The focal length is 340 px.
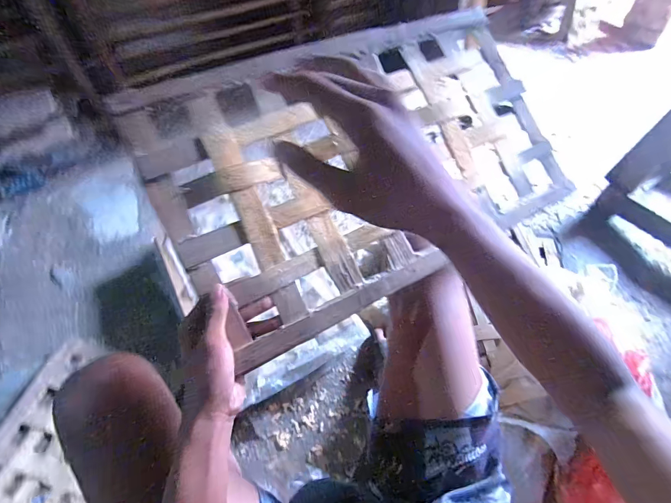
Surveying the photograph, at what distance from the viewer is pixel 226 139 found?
380 millimetres

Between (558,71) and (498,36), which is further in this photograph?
(498,36)

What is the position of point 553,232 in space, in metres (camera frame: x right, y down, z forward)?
(0.699, -0.061, 1.110)

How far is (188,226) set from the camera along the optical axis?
1.174ft

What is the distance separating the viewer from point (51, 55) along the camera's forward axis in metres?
1.124

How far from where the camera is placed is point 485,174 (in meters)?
0.470

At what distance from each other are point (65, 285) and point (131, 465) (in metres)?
0.856

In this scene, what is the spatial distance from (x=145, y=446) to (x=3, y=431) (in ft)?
2.251

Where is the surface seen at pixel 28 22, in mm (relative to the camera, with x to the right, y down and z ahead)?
(-975, -725, 1062)

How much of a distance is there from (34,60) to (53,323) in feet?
2.893

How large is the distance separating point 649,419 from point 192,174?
45.5 centimetres

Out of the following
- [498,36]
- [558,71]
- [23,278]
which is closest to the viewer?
[23,278]

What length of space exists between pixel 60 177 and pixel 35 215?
0.166m

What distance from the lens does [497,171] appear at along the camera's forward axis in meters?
0.481

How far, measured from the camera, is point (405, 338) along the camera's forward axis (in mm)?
457

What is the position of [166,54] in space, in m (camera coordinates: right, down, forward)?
(-0.701, -0.814, 1.395)

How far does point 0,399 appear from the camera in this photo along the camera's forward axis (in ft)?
2.635

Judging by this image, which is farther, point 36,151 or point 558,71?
point 558,71

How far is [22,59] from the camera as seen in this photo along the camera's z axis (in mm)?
1093

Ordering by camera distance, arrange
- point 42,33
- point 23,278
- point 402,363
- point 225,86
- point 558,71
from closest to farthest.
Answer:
1. point 225,86
2. point 402,363
3. point 23,278
4. point 42,33
5. point 558,71

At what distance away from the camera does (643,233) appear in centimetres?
110.2

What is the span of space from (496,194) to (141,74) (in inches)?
59.01

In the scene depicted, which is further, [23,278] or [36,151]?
[36,151]
